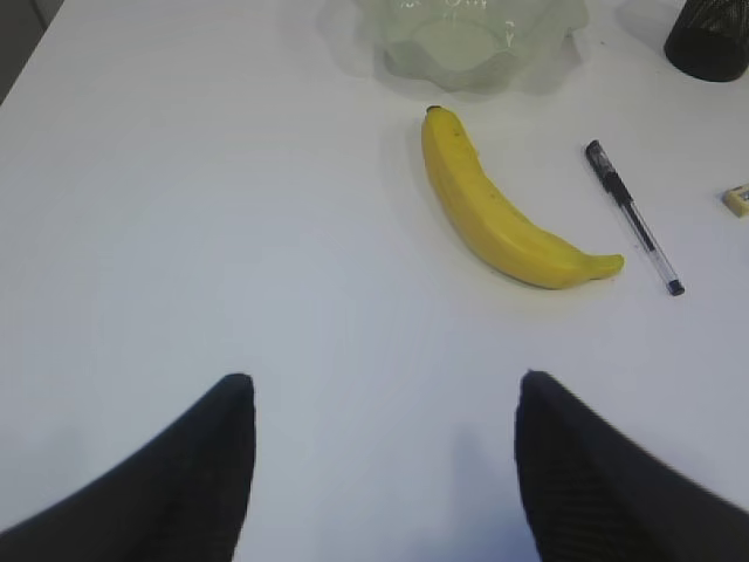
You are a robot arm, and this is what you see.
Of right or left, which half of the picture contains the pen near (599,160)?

Right.

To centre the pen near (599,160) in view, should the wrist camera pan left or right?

Right.

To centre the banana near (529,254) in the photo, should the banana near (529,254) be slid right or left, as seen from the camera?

Left.

